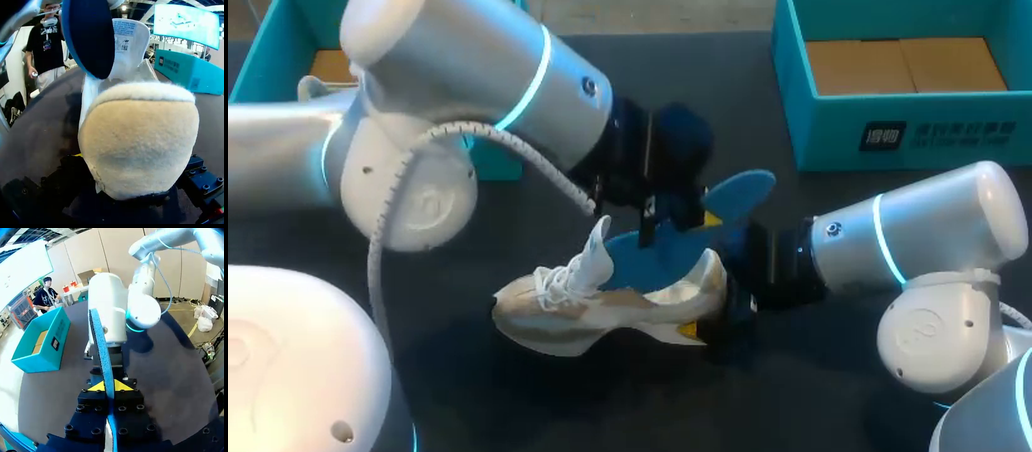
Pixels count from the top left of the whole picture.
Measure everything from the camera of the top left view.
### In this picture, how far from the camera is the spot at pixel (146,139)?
1.7 inches.

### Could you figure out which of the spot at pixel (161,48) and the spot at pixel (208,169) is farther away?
The spot at pixel (161,48).

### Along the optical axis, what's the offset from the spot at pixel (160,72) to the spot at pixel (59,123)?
-10.6 inches.

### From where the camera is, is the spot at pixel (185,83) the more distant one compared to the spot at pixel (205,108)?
Yes.

